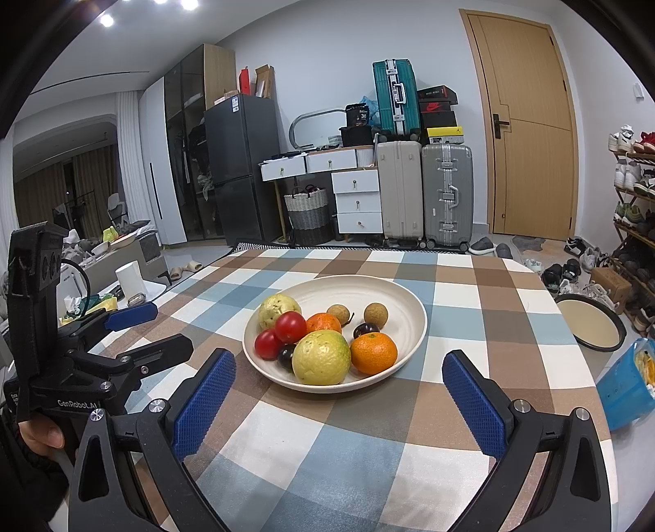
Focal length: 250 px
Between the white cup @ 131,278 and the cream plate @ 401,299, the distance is 0.82 metres.
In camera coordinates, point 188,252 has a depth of 2.58 metres.
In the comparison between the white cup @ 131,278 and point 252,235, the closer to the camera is the white cup @ 131,278.
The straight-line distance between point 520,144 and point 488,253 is 1.07 metres.
